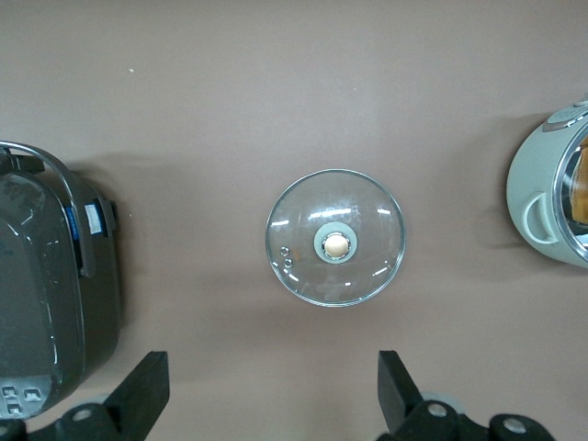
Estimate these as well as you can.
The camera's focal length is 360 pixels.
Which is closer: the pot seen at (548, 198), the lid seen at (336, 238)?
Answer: The pot sits closer.
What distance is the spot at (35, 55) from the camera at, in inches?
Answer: I'd say 23.5 in.
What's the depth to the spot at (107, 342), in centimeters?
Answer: I'd estimate 53.7 cm.
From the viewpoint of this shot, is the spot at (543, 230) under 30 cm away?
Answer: Nope
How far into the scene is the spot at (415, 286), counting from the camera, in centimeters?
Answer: It's roughly 61.3 cm from the lens.
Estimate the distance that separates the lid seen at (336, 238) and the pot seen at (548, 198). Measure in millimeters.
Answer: ~300 mm
